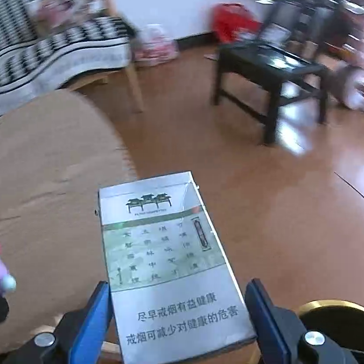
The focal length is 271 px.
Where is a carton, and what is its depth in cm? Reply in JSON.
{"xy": [170, 275], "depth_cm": 11.4}
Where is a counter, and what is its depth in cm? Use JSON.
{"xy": [2, 204], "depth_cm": 28.3}
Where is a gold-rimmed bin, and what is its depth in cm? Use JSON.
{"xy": [354, 327], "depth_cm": 33.6}
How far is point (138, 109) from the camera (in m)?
1.219
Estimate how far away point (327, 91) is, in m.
0.873
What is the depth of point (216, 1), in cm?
157.8
